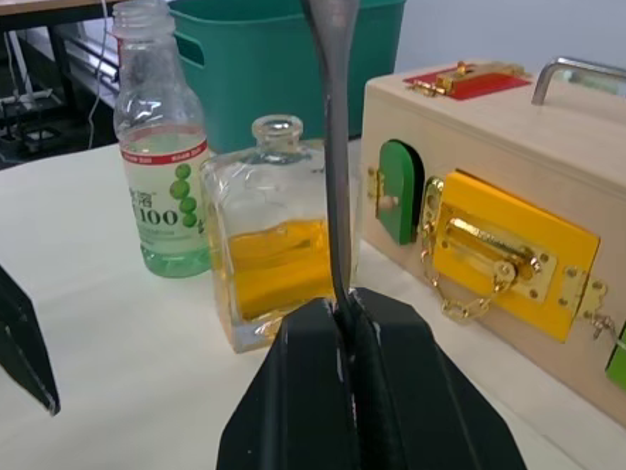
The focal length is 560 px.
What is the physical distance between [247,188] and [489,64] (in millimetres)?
242

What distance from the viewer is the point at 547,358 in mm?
344

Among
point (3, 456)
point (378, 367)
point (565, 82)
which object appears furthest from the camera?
point (565, 82)

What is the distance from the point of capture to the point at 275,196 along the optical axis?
336 millimetres

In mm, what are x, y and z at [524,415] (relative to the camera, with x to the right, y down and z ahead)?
(123, 105, 321)

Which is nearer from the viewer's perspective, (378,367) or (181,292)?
(378,367)

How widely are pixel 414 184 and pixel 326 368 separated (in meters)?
0.356

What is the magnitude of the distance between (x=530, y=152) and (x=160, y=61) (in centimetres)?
24.4

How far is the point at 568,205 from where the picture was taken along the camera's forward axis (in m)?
0.309

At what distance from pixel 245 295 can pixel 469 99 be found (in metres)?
0.206

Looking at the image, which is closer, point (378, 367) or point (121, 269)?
point (378, 367)

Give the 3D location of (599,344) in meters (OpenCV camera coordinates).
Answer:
(0.159, 0.061, 0.311)

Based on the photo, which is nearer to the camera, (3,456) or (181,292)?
(3,456)

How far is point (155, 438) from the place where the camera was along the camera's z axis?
0.305 m

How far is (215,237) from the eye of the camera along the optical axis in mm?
346

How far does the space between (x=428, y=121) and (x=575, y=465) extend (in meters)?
0.231

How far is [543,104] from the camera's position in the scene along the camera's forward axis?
0.384 meters

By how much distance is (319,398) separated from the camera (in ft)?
0.216

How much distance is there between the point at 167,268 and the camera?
17.34 inches

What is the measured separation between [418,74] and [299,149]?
16.4 cm

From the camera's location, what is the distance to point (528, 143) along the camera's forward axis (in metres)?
0.329

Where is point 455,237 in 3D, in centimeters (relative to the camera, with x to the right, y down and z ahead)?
(9.4, 0.2, 37.6)

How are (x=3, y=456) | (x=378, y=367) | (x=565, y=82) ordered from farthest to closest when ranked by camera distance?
(x=565, y=82), (x=3, y=456), (x=378, y=367)
